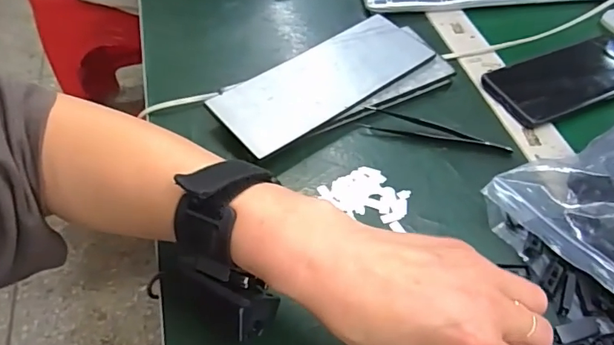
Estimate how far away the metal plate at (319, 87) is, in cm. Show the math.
Edge pixels: (230, 131), (412, 32)
Real size across the view ~ 18.6 cm
Size in the image = sqrt((412 - 230)**2 + (131 - 32)**2) = 207 px
Focal length ~ 490 px
Distance from the camera = focal length * real size / size in the image = 490 * 18.6 / 207 = 44.0 cm
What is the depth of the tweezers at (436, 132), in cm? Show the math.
Edge pixels: (363, 125), (512, 153)
Real size across the view ~ 13.0 cm
Size in the image = sqrt((512 - 363)**2 + (153 - 125)**2) = 152 px
Distance from the camera = focal length * real size / size in the image = 490 * 13.0 / 152 = 41.9 cm
